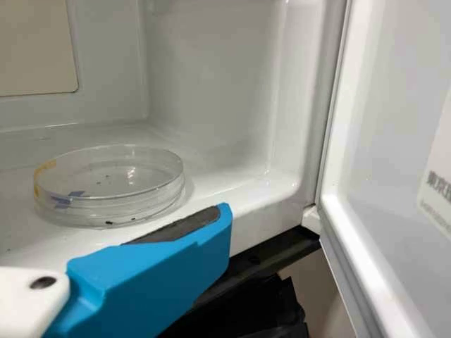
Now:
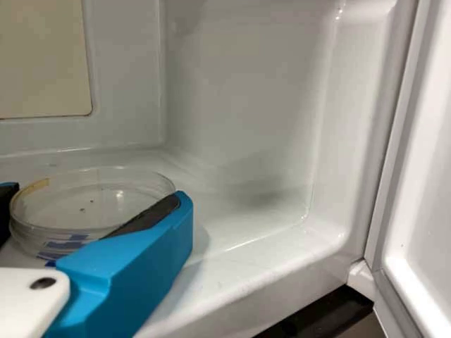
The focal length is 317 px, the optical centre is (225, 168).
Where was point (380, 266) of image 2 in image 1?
[320, 204]
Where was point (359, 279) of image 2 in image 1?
[310, 220]
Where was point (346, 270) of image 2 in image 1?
[300, 213]
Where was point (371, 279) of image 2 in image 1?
[318, 218]
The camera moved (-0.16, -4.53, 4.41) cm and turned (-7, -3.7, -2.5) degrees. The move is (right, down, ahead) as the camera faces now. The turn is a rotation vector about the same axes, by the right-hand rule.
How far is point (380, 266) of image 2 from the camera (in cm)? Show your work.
Same point in image 1: (320, 204)
Lens distortion: small
Corrected for the turn = (320, 204) rotated by (7, 3.7, 2.5) degrees = (341, 170)
Parallax in y = 170 − 266 = -96 px
Pixels from centre = 170 − 168 = 2 px
Depth = (focal length × move down − pixels from centre × move ahead) / parallax = (317 × (-4.53) − 2 × 4.41) / (-96) = (-1436.01 − 8.82) / (-96) = -1444.83 / (-96) = 15.1 cm
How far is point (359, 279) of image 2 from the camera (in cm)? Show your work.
Same point in image 1: (310, 220)
Lens distortion: small
Corrected for the turn = (310, 220) rotated by (7, 3.7, 2.5) degrees = (330, 186)
Parallax in y = 186 − 279 = -93 px
Pixels from centre = 186 − 168 = 18 px
Depth = (focal length × move down − pixels from centre × move ahead) / parallax = (317 × (-4.53) − 18 × 4.41) / (-93) = (-1436.01 − 79.38) / (-93) = -1515.39 / (-93) = 16.3 cm
